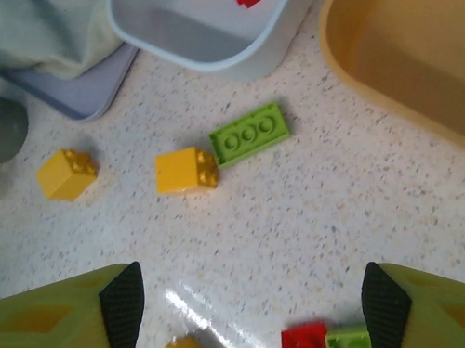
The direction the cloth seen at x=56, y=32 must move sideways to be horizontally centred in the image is right.
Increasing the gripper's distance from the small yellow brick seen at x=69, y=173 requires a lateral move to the right.
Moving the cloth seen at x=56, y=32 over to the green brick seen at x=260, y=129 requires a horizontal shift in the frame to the right.
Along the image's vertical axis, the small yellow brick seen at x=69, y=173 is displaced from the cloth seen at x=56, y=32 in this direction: down.
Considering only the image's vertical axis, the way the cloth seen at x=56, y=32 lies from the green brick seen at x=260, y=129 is up.
